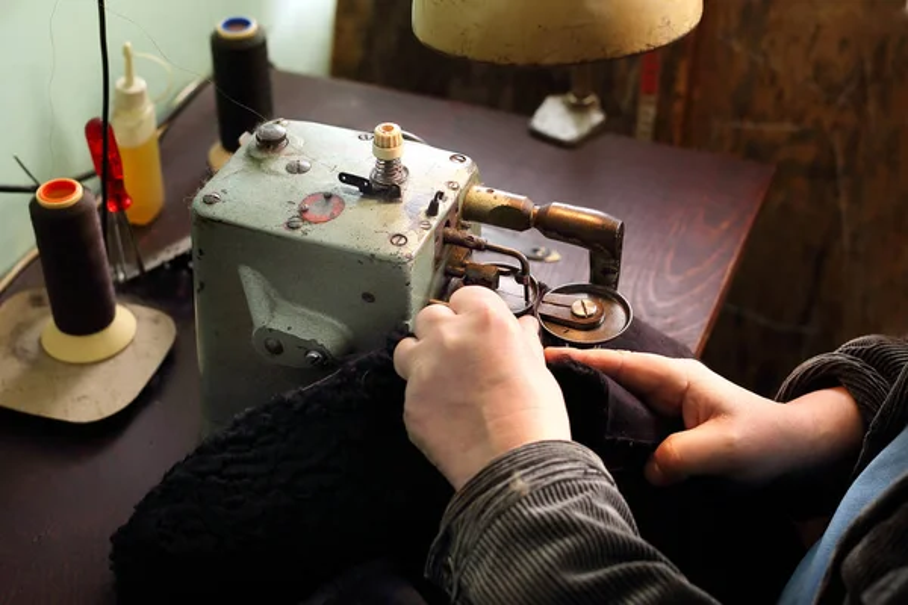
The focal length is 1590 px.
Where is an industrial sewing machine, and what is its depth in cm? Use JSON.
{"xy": [365, 256], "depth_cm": 94.7}
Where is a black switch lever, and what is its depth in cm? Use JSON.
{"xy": [370, 186], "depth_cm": 99.0}
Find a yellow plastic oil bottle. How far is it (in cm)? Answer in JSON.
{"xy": [138, 144], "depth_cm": 125.6}
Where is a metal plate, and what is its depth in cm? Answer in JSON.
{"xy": [600, 331], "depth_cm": 102.4}
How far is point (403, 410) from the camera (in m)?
0.92
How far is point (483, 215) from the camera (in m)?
1.02
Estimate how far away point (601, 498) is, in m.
0.85
